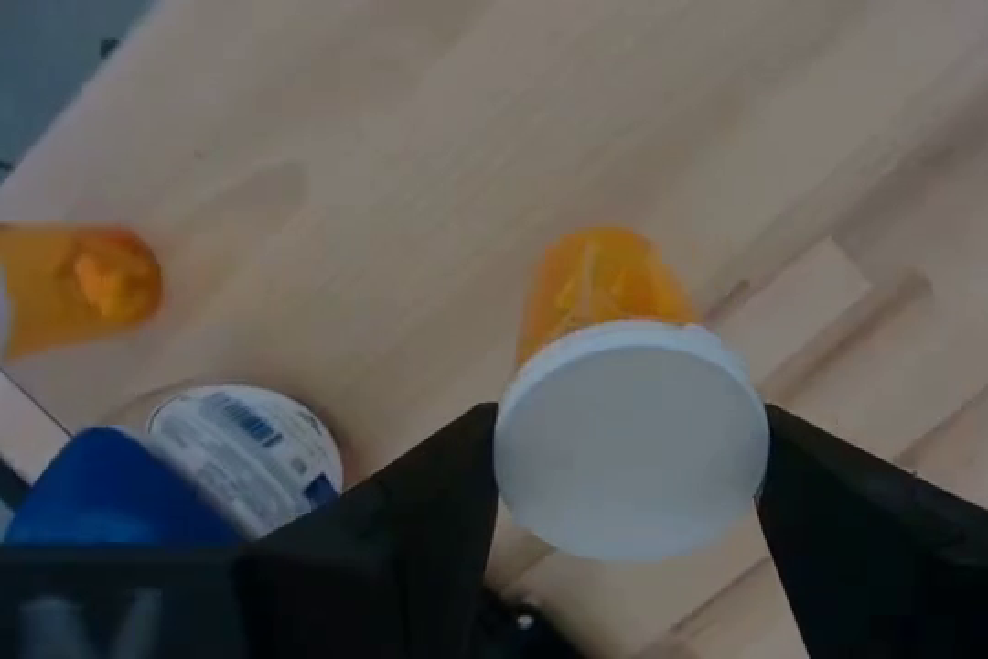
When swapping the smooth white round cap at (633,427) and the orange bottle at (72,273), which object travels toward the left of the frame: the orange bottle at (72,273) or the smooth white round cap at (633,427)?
The smooth white round cap.

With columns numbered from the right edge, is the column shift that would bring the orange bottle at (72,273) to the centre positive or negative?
Negative.

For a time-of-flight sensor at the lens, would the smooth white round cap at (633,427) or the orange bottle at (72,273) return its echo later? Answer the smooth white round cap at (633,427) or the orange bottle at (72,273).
The orange bottle.

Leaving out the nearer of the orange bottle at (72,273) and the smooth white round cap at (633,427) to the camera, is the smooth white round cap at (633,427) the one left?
No.

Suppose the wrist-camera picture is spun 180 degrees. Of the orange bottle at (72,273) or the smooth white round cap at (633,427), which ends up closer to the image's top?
The smooth white round cap.

